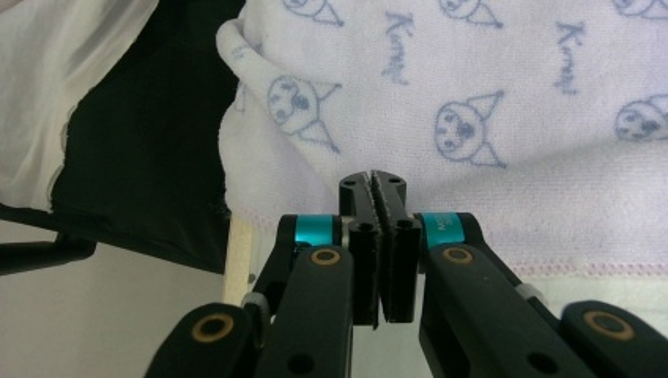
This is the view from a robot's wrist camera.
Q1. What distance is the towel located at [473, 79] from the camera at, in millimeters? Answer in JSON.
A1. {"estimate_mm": 120}

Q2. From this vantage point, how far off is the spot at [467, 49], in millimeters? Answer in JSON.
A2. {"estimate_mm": 122}

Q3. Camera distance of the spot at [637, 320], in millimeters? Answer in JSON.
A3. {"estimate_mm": 52}

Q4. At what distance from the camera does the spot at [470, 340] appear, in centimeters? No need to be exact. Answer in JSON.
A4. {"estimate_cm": 5}

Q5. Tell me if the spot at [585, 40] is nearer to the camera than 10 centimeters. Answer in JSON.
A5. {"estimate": false}

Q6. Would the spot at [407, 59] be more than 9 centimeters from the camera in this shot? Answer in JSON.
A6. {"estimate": true}

